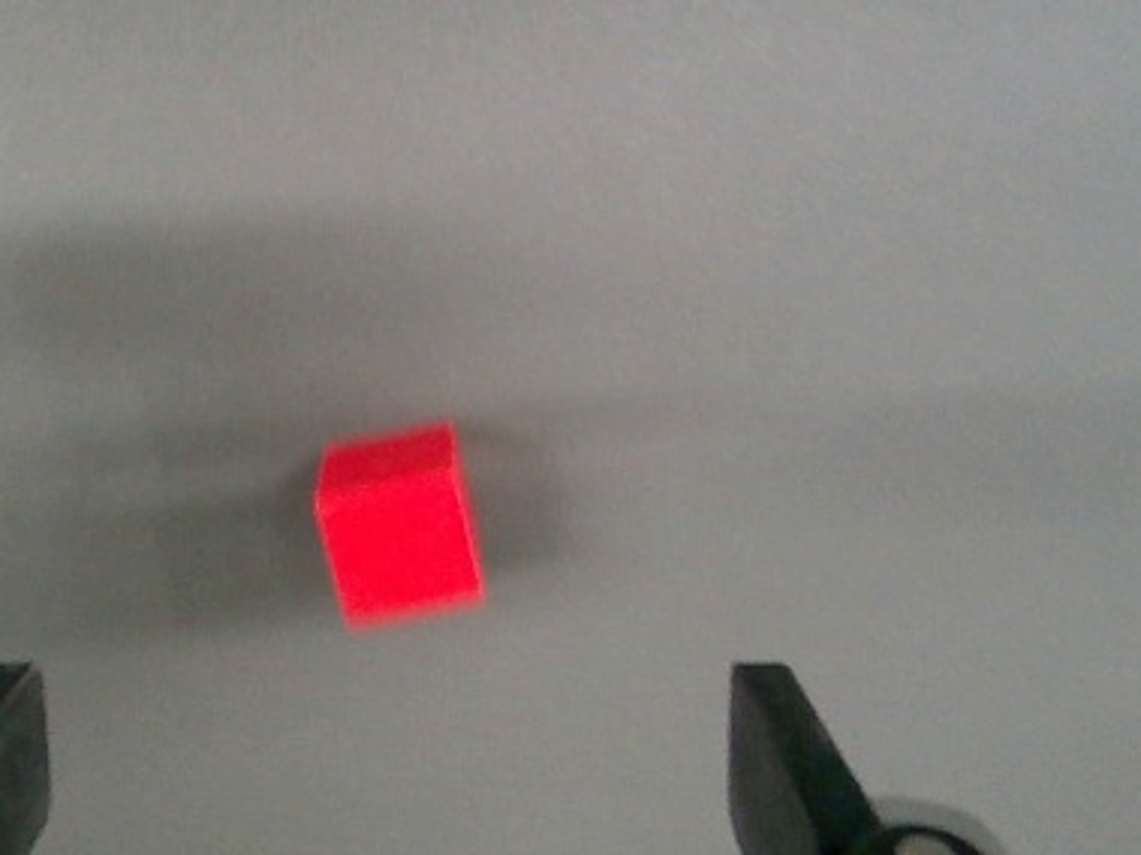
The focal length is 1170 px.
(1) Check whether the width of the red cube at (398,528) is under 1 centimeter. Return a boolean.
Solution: False
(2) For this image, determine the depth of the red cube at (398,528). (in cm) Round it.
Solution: 27 centimeters.
